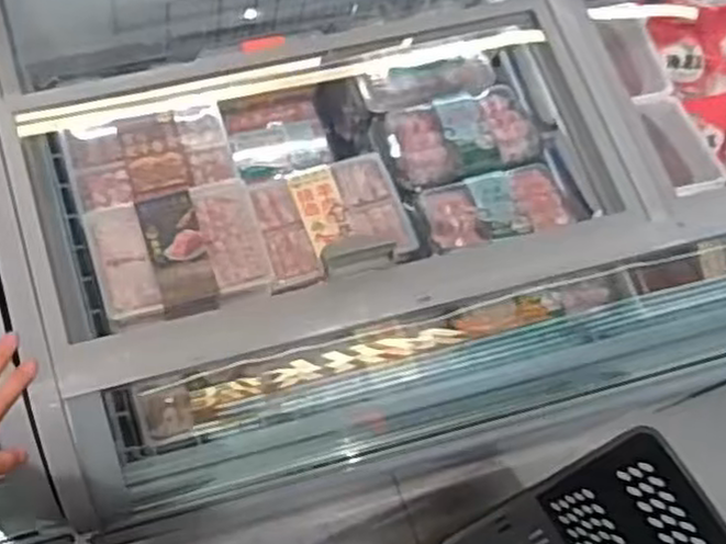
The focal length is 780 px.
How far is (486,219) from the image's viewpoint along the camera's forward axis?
1.24 metres

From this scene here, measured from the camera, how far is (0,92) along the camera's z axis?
2.850ft

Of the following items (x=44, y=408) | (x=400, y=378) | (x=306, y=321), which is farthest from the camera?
(x=400, y=378)

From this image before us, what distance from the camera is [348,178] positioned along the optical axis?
121.4 centimetres

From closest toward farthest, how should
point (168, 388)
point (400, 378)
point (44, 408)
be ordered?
point (44, 408), point (168, 388), point (400, 378)

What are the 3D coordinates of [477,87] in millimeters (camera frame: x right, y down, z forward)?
(172, -288, 1348)

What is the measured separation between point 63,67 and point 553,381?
0.91 metres

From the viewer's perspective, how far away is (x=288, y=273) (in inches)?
44.40

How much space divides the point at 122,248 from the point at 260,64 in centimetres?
47.1

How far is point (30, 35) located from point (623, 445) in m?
1.13

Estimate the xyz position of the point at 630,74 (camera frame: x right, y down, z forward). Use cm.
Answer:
(43.0, -31.8, 145.0)

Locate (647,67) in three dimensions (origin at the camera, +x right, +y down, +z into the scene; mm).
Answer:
(451, -325, 1438)

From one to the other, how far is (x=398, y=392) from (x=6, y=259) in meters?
0.57

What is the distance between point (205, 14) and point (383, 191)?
38.6 cm

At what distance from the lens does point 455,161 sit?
50.21 inches

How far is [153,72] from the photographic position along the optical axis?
127.6 centimetres

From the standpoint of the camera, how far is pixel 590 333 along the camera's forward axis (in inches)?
48.18

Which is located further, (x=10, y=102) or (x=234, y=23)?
(x=234, y=23)

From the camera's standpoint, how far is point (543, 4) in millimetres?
1087

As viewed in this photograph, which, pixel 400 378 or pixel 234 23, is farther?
pixel 234 23

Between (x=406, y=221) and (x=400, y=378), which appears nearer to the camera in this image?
(x=400, y=378)

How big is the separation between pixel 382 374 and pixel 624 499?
57.5 cm

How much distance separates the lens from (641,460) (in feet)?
4.28
